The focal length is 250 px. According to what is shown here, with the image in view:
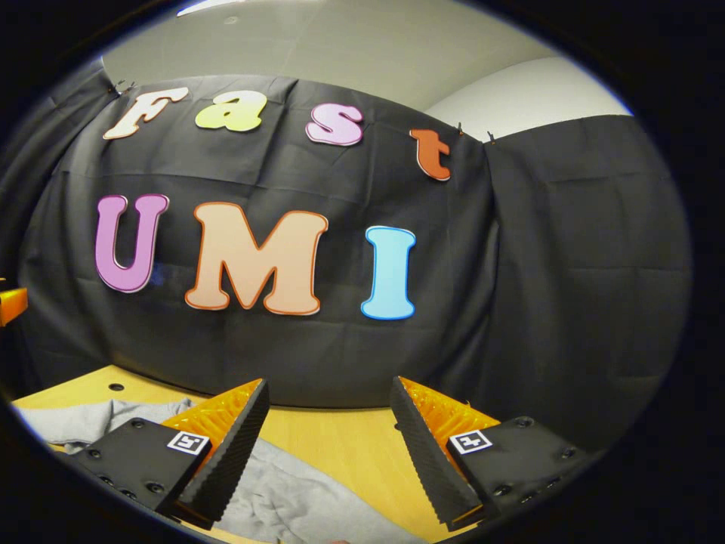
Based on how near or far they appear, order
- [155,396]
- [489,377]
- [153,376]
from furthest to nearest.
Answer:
1. [489,377]
2. [153,376]
3. [155,396]

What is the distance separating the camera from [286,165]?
26.36 inches

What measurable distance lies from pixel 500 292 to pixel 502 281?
4.8cm

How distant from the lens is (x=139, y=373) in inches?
18.26

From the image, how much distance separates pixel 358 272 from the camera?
2.345 feet

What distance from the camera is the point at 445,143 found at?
97.0 cm

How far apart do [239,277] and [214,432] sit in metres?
0.594

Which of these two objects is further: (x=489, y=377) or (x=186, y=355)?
(x=489, y=377)

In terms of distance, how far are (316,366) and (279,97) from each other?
1.090 meters

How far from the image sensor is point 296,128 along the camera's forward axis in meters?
0.702

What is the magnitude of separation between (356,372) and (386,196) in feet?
2.120

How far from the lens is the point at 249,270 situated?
1.973ft

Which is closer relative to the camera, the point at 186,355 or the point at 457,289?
the point at 186,355

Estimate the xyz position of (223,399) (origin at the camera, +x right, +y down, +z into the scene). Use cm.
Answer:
(-7.0, 7.6, 9.4)

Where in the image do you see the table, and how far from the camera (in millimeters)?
(332, 438), 461 millimeters

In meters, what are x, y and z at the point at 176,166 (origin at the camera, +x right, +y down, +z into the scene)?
(-0.545, -0.373, 0.503)

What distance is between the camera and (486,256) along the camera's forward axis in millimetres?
888

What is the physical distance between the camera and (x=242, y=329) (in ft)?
1.950
